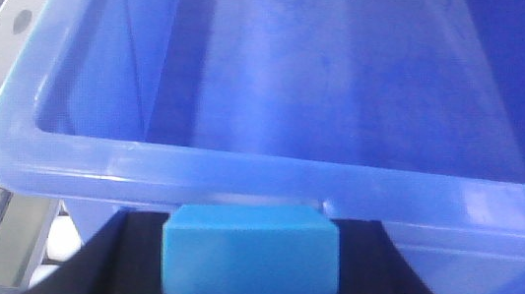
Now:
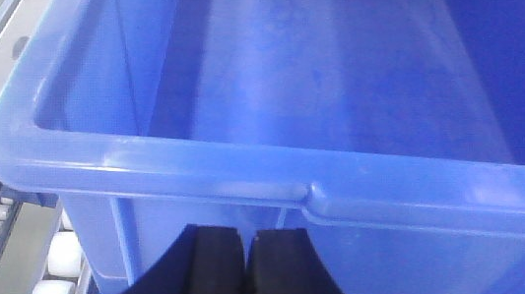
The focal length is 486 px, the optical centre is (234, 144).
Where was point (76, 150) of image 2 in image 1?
[78, 156]
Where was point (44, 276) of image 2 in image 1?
[43, 260]
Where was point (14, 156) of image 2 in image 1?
[14, 161]
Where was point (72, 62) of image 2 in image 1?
[75, 55]
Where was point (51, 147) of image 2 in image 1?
[53, 152]
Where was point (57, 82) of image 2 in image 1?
[60, 78]
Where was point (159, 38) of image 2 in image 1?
[164, 18]
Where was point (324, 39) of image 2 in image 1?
[335, 23]
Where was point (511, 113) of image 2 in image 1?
[522, 110]
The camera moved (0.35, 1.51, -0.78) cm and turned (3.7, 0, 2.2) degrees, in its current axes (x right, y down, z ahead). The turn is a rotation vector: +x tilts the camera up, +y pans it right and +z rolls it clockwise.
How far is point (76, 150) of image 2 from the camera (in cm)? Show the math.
In image 1: (78, 156)
Lens distortion: small
Without the rotation = (78, 156) rotated by (-3.7, 0, -2.2) degrees = (79, 194)
Parallax in y = 194 − 150 = 44 px
Pixels from centre = 194 − 144 = 50 px
Depth = (focal length × move down − pixels from centre × move ahead) / parallax = (486 × 1.51 − 50 × (-0.78)) / 44 = (733.86 − (-39)) / 44 = 772.86 / 44 = 17.6 cm
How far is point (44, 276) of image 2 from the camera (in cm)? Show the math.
In image 1: (43, 260)
Lens distortion: small
Without the rotation = (43, 260) rotated by (-3.7, 0, -2.2) degrees = (45, 301)
Parallax in y = 301 − 276 = 25 px
Pixels from centre = 301 − 144 = 157 px
Depth = (focal length × move down − pixels from centre × move ahead) / parallax = (486 × 1.51 − 157 × (-0.78)) / 25 = (733.86 − (-122.46)) / 25 = 856.32 / 25 = 34.3 cm
